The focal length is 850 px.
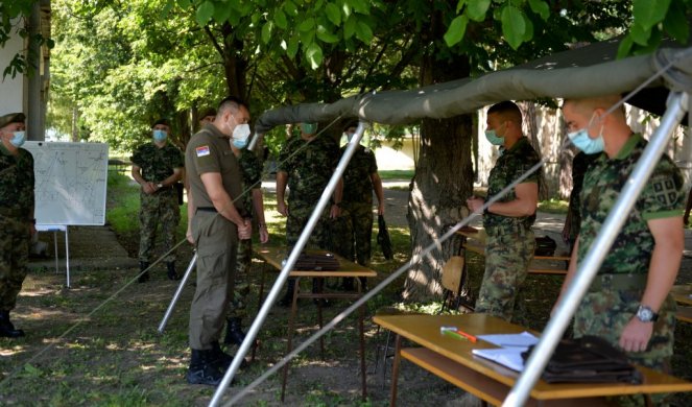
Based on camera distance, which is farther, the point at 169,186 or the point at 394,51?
the point at 394,51

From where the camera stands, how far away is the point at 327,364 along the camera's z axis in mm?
6805

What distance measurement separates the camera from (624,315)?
143 inches

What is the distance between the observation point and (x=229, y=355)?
6.84m

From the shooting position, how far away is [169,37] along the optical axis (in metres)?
17.6

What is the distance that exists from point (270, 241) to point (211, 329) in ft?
30.5

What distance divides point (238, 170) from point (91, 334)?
262cm

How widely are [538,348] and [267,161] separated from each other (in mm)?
17609

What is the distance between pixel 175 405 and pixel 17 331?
2.67 metres

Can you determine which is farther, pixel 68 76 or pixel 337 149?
pixel 68 76

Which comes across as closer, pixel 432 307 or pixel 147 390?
pixel 147 390

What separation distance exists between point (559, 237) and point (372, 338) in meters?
8.24

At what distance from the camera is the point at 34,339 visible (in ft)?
24.8

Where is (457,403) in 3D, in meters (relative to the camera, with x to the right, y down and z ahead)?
(0.71, 1.27, 5.37)

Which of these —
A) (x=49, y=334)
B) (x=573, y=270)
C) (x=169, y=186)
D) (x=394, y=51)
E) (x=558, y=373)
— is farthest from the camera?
(x=394, y=51)

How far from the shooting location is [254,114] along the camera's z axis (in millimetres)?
19516

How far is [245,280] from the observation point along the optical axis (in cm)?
748

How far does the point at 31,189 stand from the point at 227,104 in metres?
2.51

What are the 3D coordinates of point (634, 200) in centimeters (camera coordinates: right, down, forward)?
(104, -1, 306)

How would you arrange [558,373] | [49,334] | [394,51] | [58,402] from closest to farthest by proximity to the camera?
[558,373] → [58,402] → [49,334] → [394,51]

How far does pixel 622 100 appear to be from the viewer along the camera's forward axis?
341 centimetres

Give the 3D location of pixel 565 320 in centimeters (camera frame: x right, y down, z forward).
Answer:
(78, 42, 303)

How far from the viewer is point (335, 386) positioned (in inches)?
244
